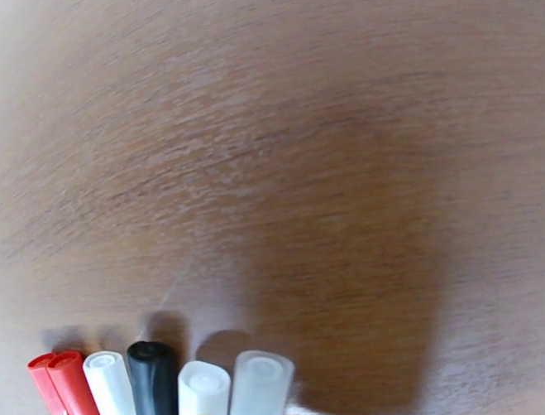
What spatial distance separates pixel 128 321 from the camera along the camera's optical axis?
10.7 centimetres

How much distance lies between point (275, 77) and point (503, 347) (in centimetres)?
9.7

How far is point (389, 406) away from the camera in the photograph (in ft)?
0.284

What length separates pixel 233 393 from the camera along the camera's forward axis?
89 mm

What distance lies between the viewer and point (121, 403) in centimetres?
10.0

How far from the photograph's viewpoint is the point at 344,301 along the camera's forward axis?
0.087 metres

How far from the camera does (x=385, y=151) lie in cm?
8.0

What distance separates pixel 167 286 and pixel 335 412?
64mm

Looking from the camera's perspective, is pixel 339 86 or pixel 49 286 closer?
pixel 339 86

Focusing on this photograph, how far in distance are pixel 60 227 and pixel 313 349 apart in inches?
3.83

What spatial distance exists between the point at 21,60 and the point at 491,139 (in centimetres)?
17.4

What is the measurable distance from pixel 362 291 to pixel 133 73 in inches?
3.60

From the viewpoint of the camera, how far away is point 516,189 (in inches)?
2.82

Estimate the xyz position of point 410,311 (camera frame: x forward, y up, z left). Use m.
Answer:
(0.083, -0.026, -0.036)

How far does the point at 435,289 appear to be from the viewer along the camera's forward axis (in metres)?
0.080

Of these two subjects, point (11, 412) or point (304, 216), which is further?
point (11, 412)

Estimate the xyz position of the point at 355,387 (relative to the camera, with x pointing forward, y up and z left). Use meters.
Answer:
(0.089, -0.051, -0.024)

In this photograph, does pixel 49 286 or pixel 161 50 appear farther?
pixel 49 286

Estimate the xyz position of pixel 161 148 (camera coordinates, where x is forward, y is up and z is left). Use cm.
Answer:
(9.5, 1.7, 3.1)

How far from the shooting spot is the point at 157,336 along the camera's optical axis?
0.104 meters

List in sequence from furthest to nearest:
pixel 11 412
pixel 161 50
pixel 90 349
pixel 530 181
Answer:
pixel 11 412, pixel 90 349, pixel 161 50, pixel 530 181

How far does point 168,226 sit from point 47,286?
6.9 centimetres

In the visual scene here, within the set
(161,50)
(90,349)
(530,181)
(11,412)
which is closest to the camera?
(530,181)
